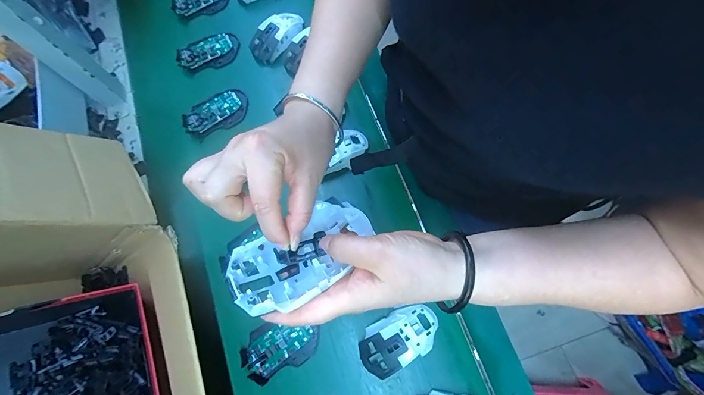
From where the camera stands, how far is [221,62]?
638 millimetres

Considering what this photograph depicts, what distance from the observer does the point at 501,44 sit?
258 millimetres

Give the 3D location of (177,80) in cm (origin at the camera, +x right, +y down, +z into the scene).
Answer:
(-32.3, -21.8, 62.8)

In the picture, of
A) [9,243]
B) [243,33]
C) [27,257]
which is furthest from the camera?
[243,33]

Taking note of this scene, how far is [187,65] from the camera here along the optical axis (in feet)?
2.086

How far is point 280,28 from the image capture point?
613 millimetres

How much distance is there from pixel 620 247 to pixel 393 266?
0.560 ft

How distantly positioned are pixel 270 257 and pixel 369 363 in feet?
0.874

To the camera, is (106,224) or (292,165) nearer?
(292,165)

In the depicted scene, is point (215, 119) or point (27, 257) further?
point (215, 119)

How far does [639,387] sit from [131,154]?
159.3 centimetres

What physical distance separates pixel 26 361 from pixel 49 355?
20 millimetres

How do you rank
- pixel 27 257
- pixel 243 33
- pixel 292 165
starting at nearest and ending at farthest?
1. pixel 292 165
2. pixel 27 257
3. pixel 243 33

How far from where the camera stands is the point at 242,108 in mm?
605

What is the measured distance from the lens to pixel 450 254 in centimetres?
24.2

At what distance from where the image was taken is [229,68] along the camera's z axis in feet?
2.085

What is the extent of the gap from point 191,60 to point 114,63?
167 millimetres

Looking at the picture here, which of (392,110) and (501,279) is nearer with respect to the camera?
(501,279)

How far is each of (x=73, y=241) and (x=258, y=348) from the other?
0.264 m

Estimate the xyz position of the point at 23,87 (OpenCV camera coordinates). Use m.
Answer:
(-0.468, -0.157, 0.483)

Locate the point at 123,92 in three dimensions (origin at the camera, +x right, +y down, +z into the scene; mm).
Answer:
(-420, -194, 625)

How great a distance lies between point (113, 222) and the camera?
38.5 centimetres

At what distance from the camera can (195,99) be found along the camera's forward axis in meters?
0.614
